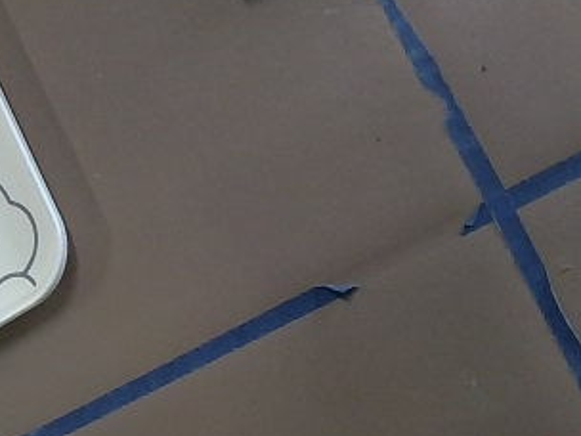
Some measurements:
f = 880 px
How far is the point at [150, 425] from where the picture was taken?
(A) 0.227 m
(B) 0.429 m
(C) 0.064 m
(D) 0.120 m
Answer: B
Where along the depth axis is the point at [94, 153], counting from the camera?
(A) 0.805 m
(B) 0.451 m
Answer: B
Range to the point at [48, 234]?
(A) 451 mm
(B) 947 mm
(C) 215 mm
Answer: A
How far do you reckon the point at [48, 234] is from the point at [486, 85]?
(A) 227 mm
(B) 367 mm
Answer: A
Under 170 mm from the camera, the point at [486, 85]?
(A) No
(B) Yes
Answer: A
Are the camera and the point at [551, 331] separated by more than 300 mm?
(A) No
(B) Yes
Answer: B
